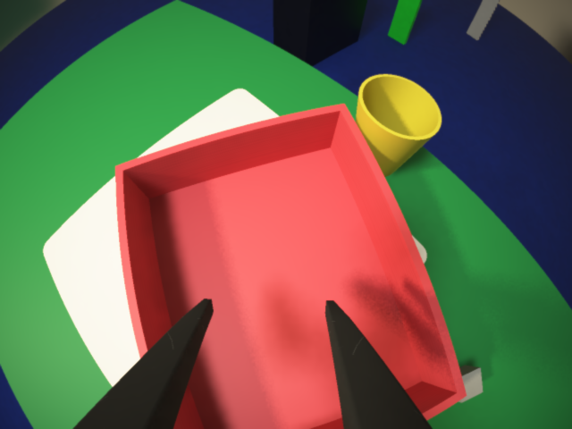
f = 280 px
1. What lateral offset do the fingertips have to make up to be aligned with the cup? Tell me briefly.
11.9 centimeters to the right, approximately.
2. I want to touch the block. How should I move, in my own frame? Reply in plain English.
About 17.0 centimeters to the right, 10.0 centimeters down and 0.6 centimeters forward.
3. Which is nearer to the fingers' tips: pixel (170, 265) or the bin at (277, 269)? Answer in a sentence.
It's the bin that's closer.
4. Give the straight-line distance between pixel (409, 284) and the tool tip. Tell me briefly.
Close to 11.4 centimeters.
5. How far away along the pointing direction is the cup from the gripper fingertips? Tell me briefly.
Looks like 14.8 centimeters.
